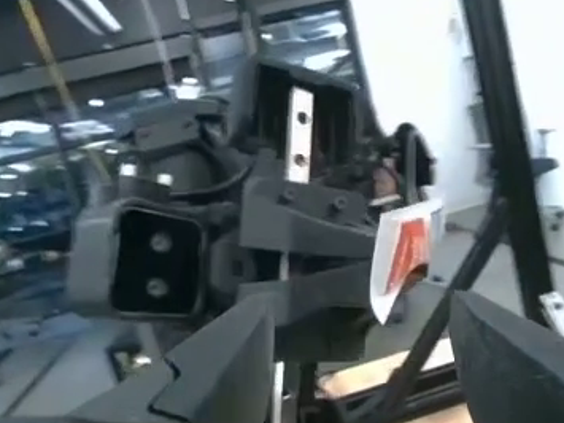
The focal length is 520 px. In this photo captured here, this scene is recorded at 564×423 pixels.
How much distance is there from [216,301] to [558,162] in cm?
438.6

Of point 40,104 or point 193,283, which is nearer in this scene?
point 193,283

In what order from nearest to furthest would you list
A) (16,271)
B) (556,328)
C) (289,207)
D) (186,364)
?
(186,364) < (289,207) < (556,328) < (16,271)

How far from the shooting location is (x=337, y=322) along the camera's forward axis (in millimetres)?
197

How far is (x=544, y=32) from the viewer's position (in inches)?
153.61

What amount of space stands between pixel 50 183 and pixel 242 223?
4548 millimetres

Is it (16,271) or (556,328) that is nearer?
(556,328)

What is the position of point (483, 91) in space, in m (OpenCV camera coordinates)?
(0.237, -0.141, 0.594)

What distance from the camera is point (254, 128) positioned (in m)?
0.236

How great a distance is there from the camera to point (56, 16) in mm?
4222

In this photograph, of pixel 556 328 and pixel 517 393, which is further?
pixel 556 328

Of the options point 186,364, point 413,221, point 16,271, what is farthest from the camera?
point 16,271

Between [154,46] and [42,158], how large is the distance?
1285mm

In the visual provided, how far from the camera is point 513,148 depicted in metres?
0.591

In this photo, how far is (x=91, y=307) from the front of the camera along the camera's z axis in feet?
0.680

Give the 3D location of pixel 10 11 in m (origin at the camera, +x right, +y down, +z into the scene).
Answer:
(-2.116, -1.555, 4.199)

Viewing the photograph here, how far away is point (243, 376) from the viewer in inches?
3.14

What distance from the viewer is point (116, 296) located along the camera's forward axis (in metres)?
0.204

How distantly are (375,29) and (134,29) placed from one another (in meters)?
2.003

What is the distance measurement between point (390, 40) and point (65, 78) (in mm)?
2695

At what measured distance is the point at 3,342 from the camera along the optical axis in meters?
4.602

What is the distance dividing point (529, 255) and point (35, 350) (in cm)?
471.0

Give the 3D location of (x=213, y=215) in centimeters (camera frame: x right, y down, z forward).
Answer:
(-3.0, 0.2, 23.5)
